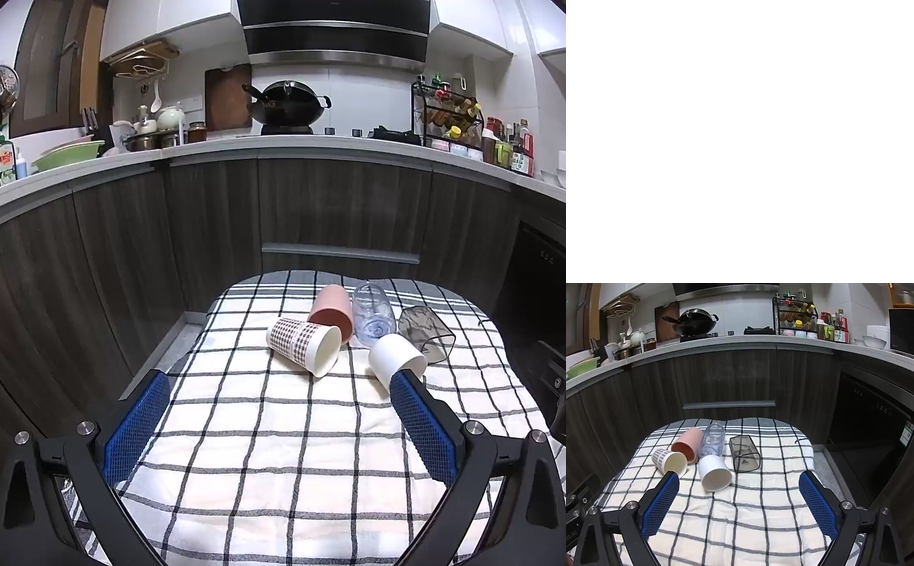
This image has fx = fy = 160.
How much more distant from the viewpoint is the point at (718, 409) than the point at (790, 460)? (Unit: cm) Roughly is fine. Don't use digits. Fifty-six centimetres
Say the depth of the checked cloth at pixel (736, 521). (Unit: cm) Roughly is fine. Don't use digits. Twenty-six centimetres
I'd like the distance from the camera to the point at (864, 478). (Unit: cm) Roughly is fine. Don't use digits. Fifty-four centimetres
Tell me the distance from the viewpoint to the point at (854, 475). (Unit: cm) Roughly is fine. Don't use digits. Sixty-four centimetres
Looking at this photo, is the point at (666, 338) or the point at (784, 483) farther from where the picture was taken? The point at (666, 338)
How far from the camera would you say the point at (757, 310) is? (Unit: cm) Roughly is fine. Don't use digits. One hundred nine centimetres
